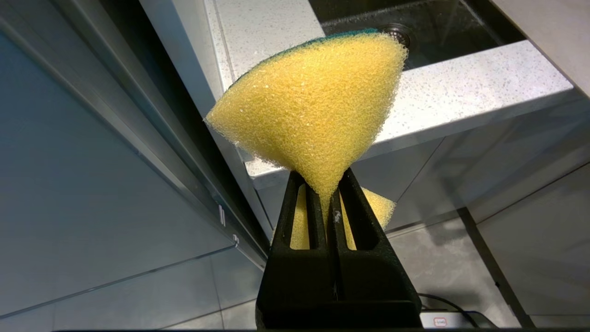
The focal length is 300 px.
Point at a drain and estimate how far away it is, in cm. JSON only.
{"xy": [400, 32], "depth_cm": 77.4}
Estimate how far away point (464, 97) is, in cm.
40.1
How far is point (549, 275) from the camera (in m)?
0.805
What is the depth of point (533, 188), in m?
0.772
